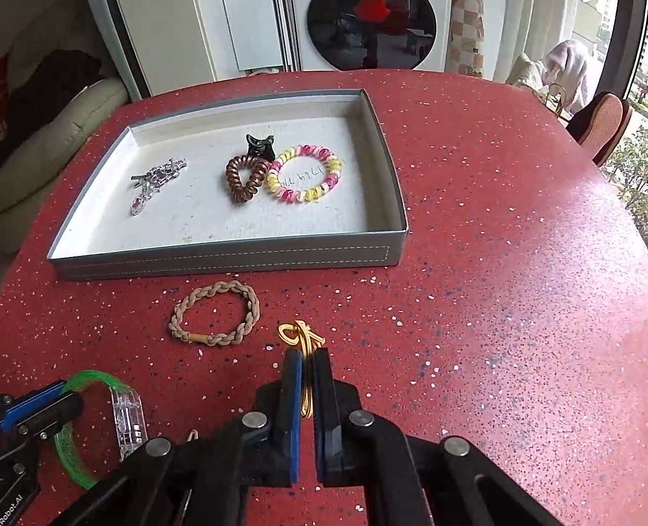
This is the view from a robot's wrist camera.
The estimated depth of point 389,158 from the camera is 22.4 cm.
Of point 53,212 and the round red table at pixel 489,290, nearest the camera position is the round red table at pixel 489,290.
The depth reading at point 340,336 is 18.4 cm.
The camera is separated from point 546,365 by 16.2 cm.
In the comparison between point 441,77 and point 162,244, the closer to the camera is point 162,244.
